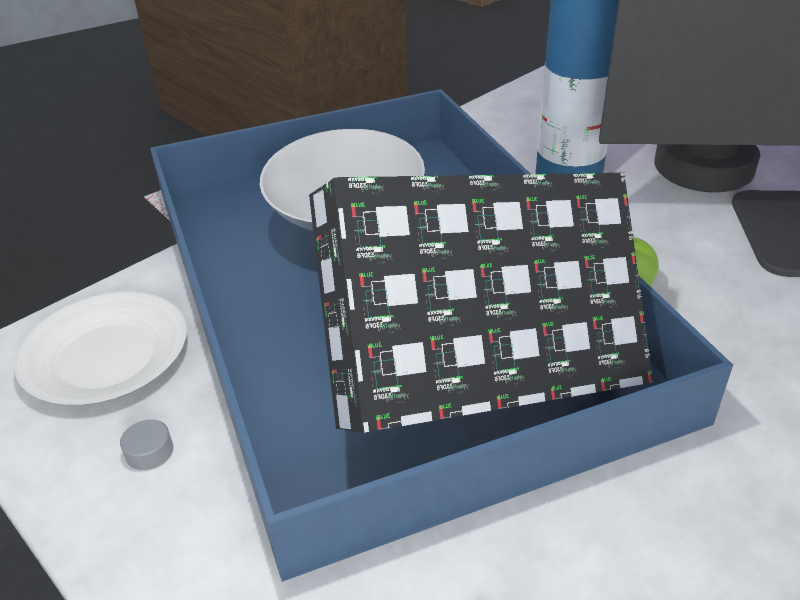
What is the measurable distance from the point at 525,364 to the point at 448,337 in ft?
0.243

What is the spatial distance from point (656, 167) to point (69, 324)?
0.753 m

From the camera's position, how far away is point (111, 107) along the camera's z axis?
9.014ft

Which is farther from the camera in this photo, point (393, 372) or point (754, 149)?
point (754, 149)

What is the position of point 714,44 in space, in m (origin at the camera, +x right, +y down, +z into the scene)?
(0.317, -0.257, 0.792)

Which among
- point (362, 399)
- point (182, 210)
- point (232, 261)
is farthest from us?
point (182, 210)

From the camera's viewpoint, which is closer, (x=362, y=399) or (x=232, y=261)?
(x=362, y=399)

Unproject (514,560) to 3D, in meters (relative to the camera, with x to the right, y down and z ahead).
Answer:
(0.089, 0.201, 0.607)

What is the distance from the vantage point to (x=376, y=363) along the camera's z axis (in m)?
0.581

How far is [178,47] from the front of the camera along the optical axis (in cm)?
241.9

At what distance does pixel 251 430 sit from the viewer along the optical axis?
71.3cm

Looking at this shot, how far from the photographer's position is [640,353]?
27.24 inches

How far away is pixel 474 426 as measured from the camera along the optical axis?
0.709m

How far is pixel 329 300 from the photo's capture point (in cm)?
61.1

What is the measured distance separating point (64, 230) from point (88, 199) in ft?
0.522

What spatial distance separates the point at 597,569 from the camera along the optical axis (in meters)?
0.599

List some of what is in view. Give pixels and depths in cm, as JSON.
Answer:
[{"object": "box", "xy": [475, 293], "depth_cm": 62.5}, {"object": "cylinder", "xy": [146, 444], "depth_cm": 68.1}]

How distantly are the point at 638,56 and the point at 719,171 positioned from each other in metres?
0.253
